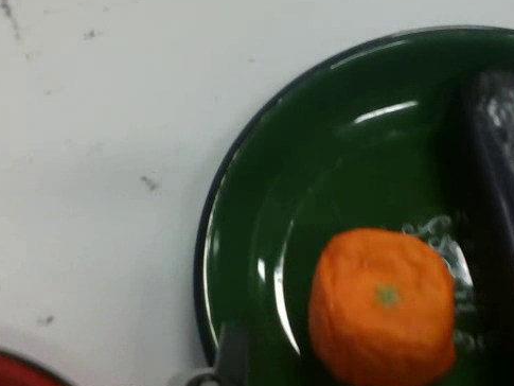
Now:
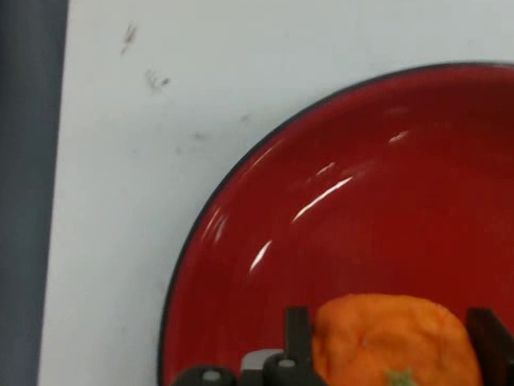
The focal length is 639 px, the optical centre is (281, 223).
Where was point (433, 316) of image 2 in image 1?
moved
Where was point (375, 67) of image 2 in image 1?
out of view
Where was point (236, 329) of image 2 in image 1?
out of view
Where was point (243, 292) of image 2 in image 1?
out of view
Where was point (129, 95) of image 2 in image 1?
out of view
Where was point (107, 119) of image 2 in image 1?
out of view
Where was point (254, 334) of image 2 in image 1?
out of view
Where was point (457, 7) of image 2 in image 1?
out of view
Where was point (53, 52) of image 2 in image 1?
out of view
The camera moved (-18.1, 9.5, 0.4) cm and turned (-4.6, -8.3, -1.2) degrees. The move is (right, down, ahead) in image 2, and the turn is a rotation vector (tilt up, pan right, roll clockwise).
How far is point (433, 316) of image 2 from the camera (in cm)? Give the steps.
Same point in image 1: it moved, so can't triangulate
Depth by eye ~ 17.0 cm
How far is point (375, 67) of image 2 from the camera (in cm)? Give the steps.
Same point in image 1: out of view, so can't triangulate
Depth by eye ~ 32.9 cm
